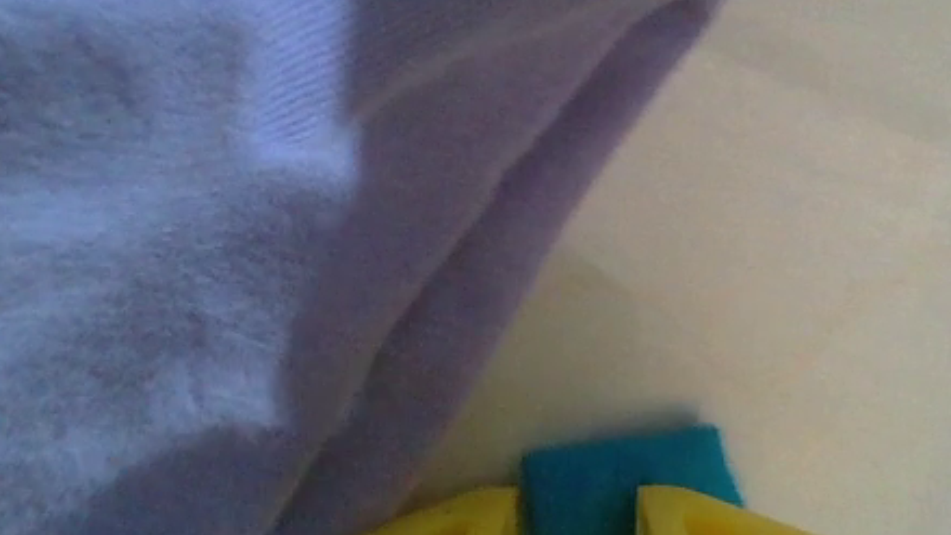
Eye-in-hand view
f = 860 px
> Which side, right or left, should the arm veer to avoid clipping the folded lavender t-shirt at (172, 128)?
right
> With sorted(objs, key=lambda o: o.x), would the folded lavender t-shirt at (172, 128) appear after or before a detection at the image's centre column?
before
